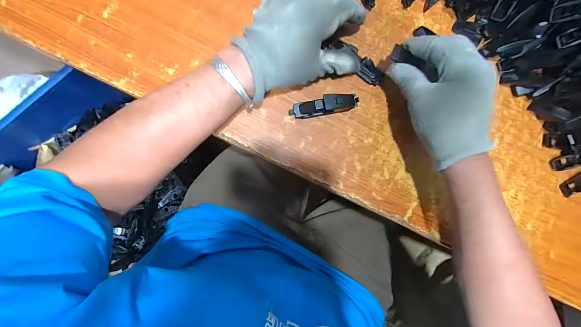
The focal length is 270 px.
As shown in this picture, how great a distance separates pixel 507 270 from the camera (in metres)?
0.243

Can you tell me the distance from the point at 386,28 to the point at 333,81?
0.099 meters

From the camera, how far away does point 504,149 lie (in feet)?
1.150

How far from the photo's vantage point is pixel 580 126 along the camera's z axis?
0.334 meters

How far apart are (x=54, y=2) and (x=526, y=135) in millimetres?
584

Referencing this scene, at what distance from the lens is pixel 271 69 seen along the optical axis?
26.1 centimetres

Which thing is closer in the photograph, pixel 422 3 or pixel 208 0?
pixel 208 0

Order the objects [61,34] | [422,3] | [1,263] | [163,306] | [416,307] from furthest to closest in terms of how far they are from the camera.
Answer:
1. [416,307]
2. [422,3]
3. [61,34]
4. [163,306]
5. [1,263]

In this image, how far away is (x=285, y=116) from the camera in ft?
1.043

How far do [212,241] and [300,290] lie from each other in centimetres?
13.9

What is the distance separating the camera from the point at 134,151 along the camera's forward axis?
243 millimetres

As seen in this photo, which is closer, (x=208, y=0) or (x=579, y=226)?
(x=208, y=0)

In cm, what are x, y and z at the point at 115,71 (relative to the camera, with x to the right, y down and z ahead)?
(-19.3, -10.1, 29.6)

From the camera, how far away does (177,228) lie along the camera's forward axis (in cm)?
40.2

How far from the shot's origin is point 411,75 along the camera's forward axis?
281 mm

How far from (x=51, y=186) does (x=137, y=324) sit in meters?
0.129

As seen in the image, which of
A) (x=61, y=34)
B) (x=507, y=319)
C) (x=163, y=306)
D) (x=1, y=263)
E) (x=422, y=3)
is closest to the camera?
(x=1, y=263)

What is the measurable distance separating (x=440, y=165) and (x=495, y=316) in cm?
14.6

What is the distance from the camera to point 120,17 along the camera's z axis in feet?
0.980

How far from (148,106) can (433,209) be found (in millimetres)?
344

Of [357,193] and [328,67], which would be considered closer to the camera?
[328,67]

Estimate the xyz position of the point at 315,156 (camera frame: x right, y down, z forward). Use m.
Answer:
(0.029, -0.008, 0.319)

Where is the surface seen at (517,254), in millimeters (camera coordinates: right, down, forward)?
(204, 82, 243)
